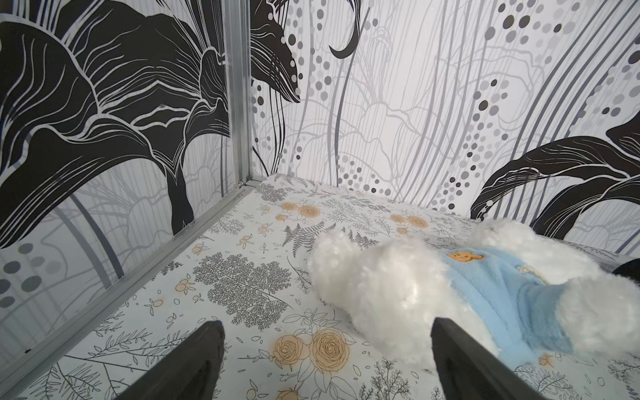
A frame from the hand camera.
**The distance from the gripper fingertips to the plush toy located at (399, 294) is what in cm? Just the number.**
5.4

